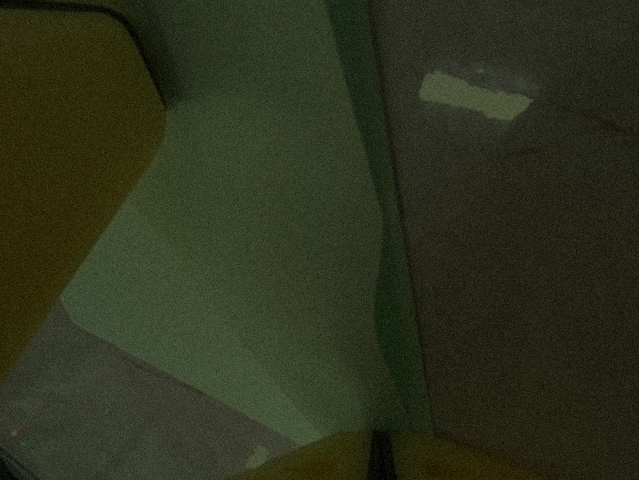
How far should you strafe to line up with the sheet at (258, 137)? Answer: Left by 1.4cm
